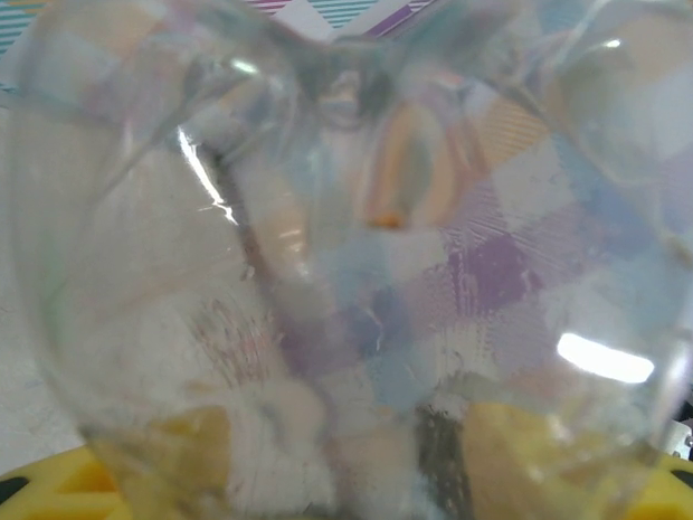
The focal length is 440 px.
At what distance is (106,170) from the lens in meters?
0.23

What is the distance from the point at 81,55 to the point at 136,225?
0.12m

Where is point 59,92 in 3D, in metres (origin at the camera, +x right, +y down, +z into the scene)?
(-0.174, -0.102, 0.262)

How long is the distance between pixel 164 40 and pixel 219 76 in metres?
0.04

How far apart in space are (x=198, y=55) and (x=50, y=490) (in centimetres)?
23.2

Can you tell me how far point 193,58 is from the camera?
23.6cm

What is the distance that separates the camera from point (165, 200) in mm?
215

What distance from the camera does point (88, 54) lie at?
25.3cm

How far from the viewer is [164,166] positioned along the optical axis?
22.2 cm

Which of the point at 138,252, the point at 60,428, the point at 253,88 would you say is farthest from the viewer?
the point at 60,428

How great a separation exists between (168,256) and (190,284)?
21 millimetres

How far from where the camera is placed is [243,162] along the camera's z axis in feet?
0.73

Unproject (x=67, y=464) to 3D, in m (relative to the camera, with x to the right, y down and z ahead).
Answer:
(-0.042, 0.031, 0.065)

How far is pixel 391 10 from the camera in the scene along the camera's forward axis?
553 mm

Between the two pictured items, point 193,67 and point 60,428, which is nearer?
point 193,67

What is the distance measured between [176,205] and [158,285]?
42 mm

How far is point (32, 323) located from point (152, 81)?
0.23 m

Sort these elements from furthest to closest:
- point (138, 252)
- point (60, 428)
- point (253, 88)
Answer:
point (60, 428) > point (253, 88) > point (138, 252)

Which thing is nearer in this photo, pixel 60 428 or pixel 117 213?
pixel 117 213

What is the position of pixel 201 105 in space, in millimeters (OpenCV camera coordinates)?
(-75, -80, 227)

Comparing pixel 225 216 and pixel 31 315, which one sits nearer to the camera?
pixel 225 216

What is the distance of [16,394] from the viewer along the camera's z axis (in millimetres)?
312

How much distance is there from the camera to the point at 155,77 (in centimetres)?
23.5
